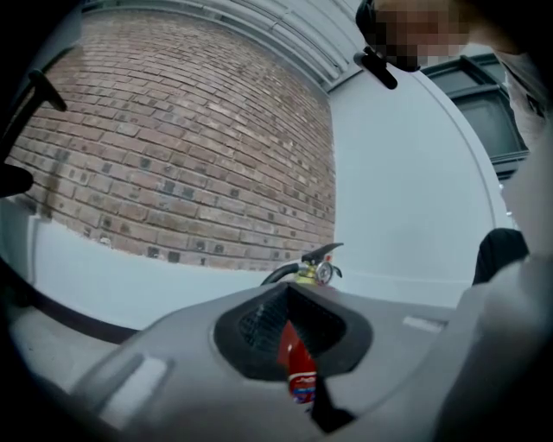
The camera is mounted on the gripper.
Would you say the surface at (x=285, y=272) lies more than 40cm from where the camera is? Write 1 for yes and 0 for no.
0
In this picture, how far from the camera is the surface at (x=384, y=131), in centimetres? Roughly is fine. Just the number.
75
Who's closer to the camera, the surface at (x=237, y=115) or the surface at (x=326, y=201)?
surface at (x=237, y=115)
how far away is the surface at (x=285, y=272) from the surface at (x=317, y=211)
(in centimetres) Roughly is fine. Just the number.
75
